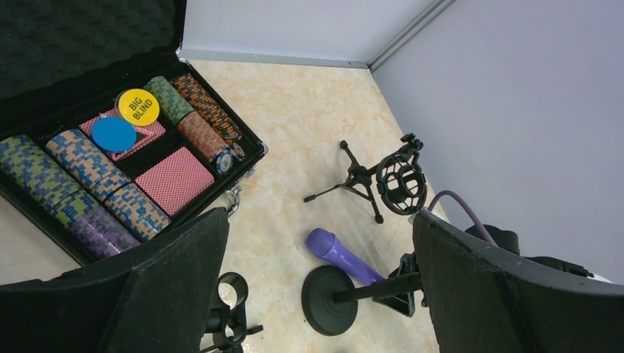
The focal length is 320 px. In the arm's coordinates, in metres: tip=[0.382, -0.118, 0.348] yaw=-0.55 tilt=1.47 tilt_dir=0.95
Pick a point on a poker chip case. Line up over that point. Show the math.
Poker chip case: at (90, 49)
Spot straight below the gripper: (162, 315)
Gap right in the image ≈ -0.173 m
Gap up in the image ≈ 0.272 m
Image right, in the arm's axes = (cos(yaw), sin(yaw)) = (cos(-0.55), sin(-0.55)) = (0.853, -0.523)
Image up, in the arm's axes = (-sin(yaw), cos(yaw)) = (0.523, 0.853)
Move = gap right · image right + gap up · image up = -0.173 · (0.853, -0.523) + 0.272 · (0.523, 0.853) = (-0.005, 0.322) m
Target = tip + move = (0.382, -0.118) + (-0.005, 0.322) = (0.377, 0.204) m
Length of the move = √((-0.005)² + 0.322²) = 0.322 m
Lined up before moving (within 0.02 m)? 0.322 ≥ 0.02, so no
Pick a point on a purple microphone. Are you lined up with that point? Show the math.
Purple microphone: at (324, 244)
Spot straight below the gripper: (162, 315)
Gap right in the image ≈ 0.213 m
Gap up in the image ≈ 0.125 m
Image right, in the arm's axes = (cos(yaw), sin(yaw)) = (cos(-0.55), sin(-0.55)) = (0.853, -0.523)
Image up, in the arm's axes = (-sin(yaw), cos(yaw)) = (0.523, 0.853)
Move = gap right · image right + gap up · image up = 0.213 · (0.853, -0.523) + 0.125 · (0.523, 0.853) = (0.247, -0.005) m
Target = tip + move = (0.382, -0.118) + (0.247, -0.005) = (0.629, -0.123) m
Length of the move = √(0.247² + (-0.005)²) = 0.247 m
Lined up (within 0.02 m)? 0.247 ≥ 0.02, so no
